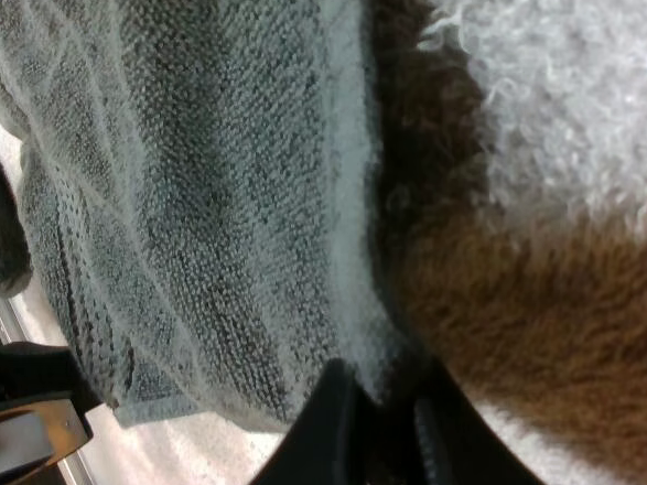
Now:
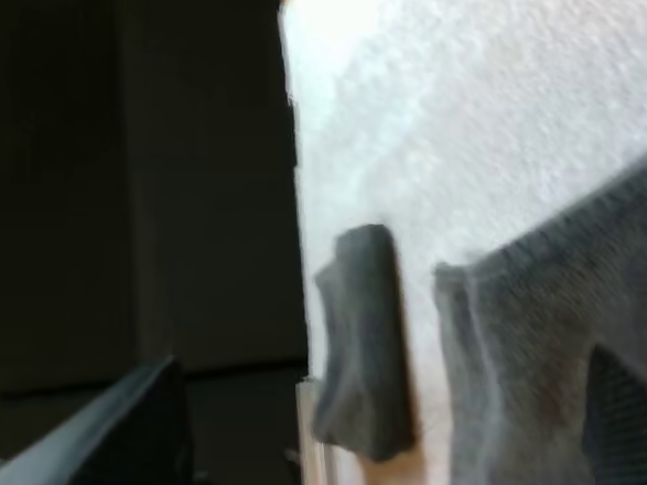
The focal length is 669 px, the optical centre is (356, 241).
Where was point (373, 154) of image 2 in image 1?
out of view
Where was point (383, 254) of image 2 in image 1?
out of view
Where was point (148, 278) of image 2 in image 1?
out of view
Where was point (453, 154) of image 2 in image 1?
out of view
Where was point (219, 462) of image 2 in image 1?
out of view
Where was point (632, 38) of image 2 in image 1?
out of view
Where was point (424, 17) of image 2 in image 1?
out of view
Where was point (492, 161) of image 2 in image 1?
out of view
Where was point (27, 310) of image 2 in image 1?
out of view
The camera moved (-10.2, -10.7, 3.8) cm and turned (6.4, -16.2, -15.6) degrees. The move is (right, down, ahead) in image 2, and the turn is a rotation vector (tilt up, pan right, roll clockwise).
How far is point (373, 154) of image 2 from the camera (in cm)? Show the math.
Same point in image 1: out of view, so can't triangulate
Depth ~ 45.5 cm
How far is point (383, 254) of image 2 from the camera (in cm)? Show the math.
Same point in image 1: out of view, so can't triangulate
Depth ~ 44.0 cm
